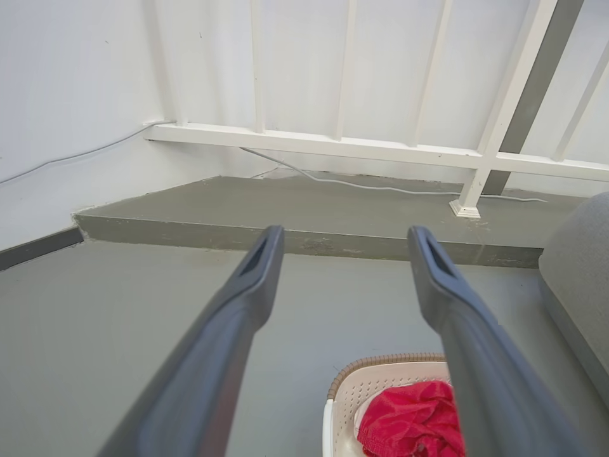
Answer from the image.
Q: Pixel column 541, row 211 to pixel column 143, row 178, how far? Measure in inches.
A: 46.0 in
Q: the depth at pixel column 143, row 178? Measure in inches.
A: 33.0 in
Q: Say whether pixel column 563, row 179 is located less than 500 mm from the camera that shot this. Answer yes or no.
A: No
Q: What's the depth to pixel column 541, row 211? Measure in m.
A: 0.896 m
